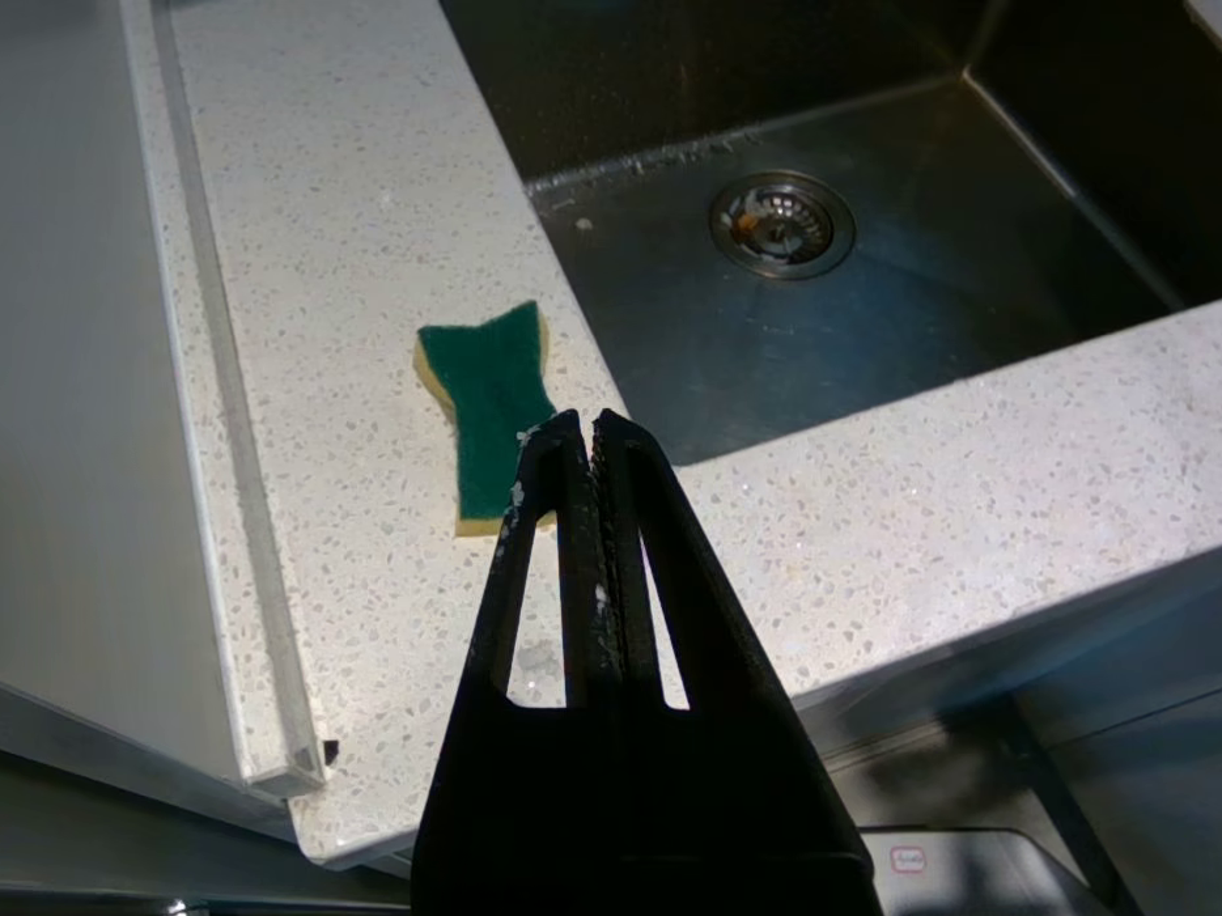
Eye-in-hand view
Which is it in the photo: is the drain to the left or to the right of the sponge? Right.
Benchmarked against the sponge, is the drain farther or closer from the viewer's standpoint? Farther.
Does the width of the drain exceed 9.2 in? Nope.
